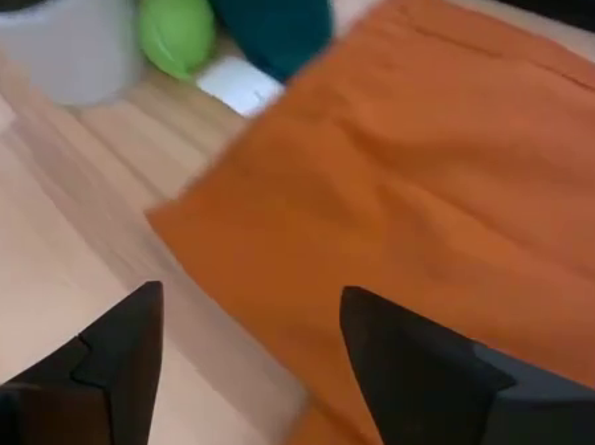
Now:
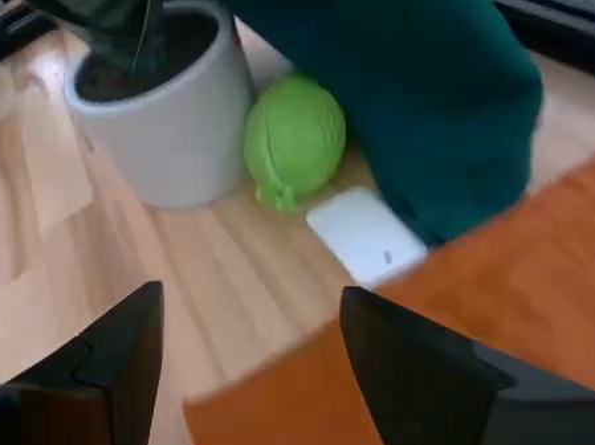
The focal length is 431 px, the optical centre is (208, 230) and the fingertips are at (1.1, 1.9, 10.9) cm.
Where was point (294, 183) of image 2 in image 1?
[184, 59]
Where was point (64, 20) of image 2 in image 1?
out of view
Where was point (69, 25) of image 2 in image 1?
out of view
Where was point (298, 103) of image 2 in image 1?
out of view
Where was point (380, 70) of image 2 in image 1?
out of view
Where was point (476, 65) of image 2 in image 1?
out of view
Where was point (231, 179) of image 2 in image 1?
[133, 67]
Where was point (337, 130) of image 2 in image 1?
[207, 14]
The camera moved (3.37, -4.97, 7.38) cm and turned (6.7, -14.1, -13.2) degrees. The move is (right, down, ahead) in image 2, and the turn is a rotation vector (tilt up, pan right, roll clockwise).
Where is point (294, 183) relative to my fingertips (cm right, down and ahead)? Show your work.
In image 1: (184, 59)
Lens distortion: small
Without the rotation = (184, 59) rotated by (-6.7, 14.1, 13.2) degrees = (323, 122)
Shift in y = 122 - 183 = -61 px
Pixels from centre = 122 - 230 = -108 px
Depth = (focal length * move down - pixels from centre * move ahead) / shift = (431 * (-4.97) - (-108) * 7.38) / (-61) = (-2142.07 - (-797.04)) / (-61) = -1345.03 / (-61) = 22.0 cm
Right of the camera = (x - centre x) * depth / focal length = (294 - 208) * 22.0 / 431 = 4.4 cm
Down from the camera = (y - centre y) * depth / focal length = (183 - 230) * 22.0 / 431 = -2.4 cm
Offset = (right, down, depth) - fingertips = (4.4, -2.4, 22.0) - (1.1, 1.9, 10.9) = (3.3, -4.3, 11.1) cm
Between the fingers? no
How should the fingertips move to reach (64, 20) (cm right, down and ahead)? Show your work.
In image 1: out of view, so can't triangulate
Depth ≈ 18.8 cm
Right of the camera ≈ -6.4 cm
Down from the camera ≈ -9.3 cm
Offset = (right, down, depth) - fingertips = (-6.4, -9.3, 18.8) - (1.1, 1.9, 10.9) = (-7.5, -11.2, 7.9) cm
Between the fingers? no
